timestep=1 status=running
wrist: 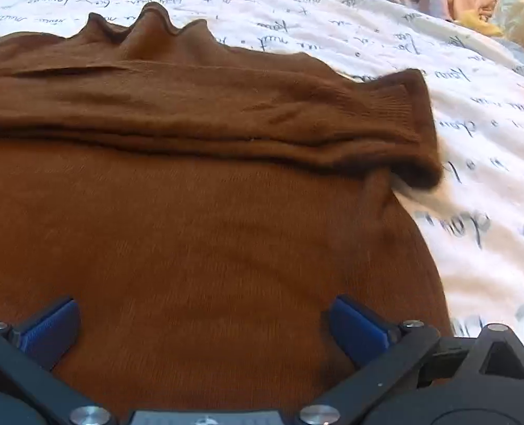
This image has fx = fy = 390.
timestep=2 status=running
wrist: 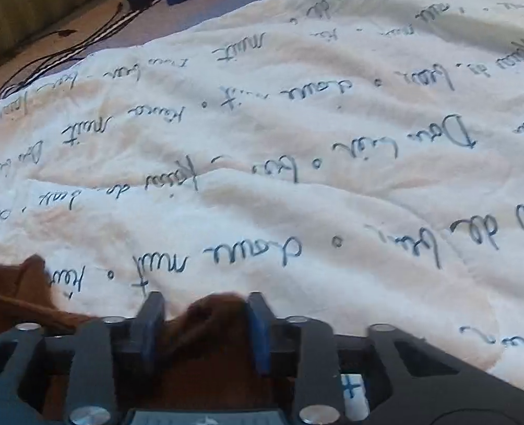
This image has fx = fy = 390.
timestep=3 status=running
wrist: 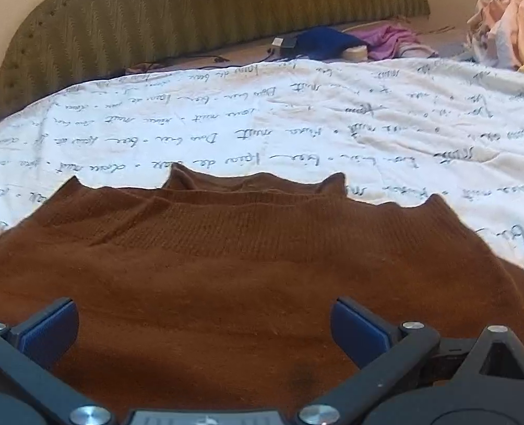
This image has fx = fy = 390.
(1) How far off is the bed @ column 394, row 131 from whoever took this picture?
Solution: 17.0 inches.
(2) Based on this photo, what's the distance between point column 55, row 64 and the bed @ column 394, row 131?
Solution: 38.5 inches.
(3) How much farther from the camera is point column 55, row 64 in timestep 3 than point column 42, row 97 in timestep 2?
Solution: 25.4 inches.
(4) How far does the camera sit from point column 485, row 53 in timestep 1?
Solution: 17.3 inches.
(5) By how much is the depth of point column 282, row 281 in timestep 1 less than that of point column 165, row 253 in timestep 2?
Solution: 1.7 inches.
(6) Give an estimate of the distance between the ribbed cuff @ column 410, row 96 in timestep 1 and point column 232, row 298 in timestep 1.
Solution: 8.1 inches.
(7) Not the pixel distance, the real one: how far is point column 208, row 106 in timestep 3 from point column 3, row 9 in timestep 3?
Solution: 32.2 inches.
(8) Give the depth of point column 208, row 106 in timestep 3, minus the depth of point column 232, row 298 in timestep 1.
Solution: 16.2 inches.
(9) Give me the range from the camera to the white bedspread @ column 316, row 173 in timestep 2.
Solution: 8.2 inches.
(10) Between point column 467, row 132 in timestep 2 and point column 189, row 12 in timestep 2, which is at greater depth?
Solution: Point column 189, row 12 in timestep 2.
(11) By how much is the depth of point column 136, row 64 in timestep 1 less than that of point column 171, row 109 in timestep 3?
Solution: 11.2 inches.
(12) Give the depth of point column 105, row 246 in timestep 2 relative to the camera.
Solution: 8.4 inches.
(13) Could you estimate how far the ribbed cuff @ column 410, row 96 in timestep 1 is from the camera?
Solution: 10.4 inches.
